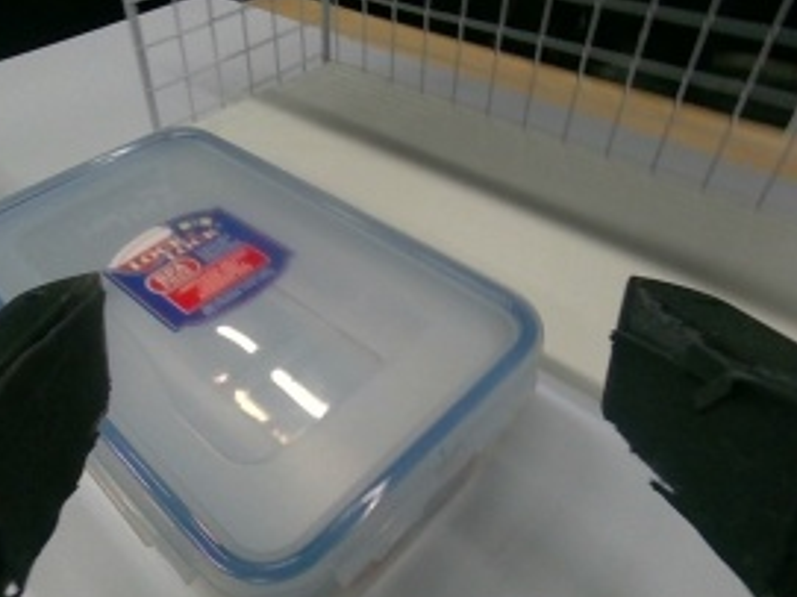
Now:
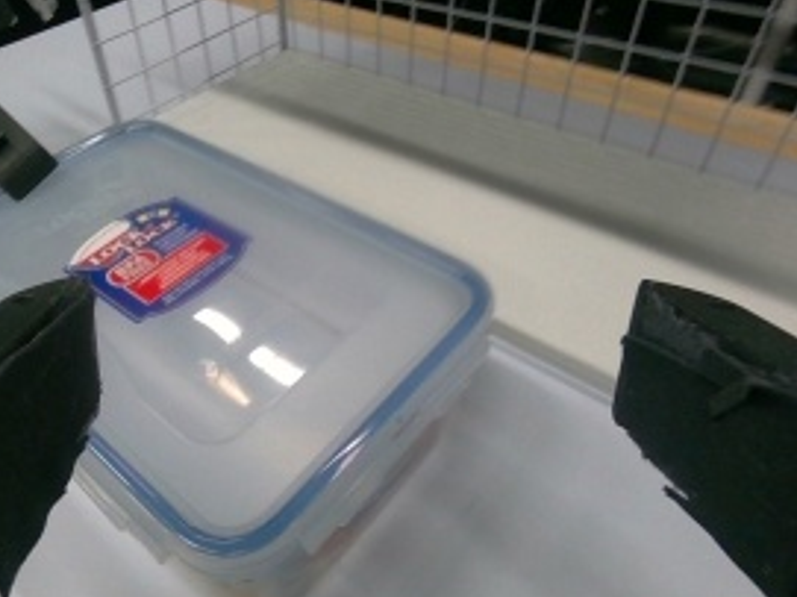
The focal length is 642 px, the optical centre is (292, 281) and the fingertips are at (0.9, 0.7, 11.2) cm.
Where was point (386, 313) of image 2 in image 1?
[431, 340]
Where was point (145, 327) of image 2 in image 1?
[182, 337]
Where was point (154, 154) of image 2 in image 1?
[197, 162]
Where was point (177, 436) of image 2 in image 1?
[211, 453]
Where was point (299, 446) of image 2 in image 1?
[336, 472]
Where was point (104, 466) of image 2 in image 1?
[134, 477]
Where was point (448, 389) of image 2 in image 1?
[492, 423]
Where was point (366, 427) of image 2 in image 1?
[407, 458]
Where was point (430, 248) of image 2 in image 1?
[479, 276]
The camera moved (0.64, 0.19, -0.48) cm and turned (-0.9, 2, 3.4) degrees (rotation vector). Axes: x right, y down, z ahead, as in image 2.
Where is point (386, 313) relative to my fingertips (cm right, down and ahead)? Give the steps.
In image 1: (431, 340)
Lens distortion: small
Without the rotation = (431, 340) rotated by (0.9, -2, -3.4) degrees = (410, 322)
Shift in x = 410 - 386 = 24 px
Pixels from centre = 410 - 292 = 118 px
Depth = (focal length * move right - pixels from centre * move ahead) / shift = (642 * 0.64 - 118 * (-0.48)) / 24 = (410.88 - (-56.64)) / 24 = 467.52 / 24 = 19.5 cm
Right of the camera = (x - centre x) * depth / focal length = (386 - 292) * 19.5 / 642 = 2.9 cm
Down from the camera = (y - centre y) * depth / focal length = (313 - 281) * 19.5 / 642 = 1.0 cm
From the fingertips = (right, down, depth) - fingertips = (2.9, 1.0, 19.5) - (0.9, 0.7, 11.2) = (2.0, 0.3, 8.3) cm
Is that point where the fingertips would close? no
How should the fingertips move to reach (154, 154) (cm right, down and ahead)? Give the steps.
In image 1: (197, 162)
Lens distortion: small, but there's too little parallax to triangulate reliably
Estimated depth ~ 26.9 cm
Right of the camera = (x - centre x) * depth / focal length = (154 - 292) * 26.9 / 642 = -5.8 cm
Down from the camera = (y - centre y) * depth / focal length = (154 - 281) * 26.9 / 642 = -5.3 cm
From the fingertips = (right, down, depth) - fingertips = (-5.8, -5.3, 26.9) - (0.9, 0.7, 11.2) = (-6.7, -6.0, 15.7) cm
Is that point where the fingertips would close? no
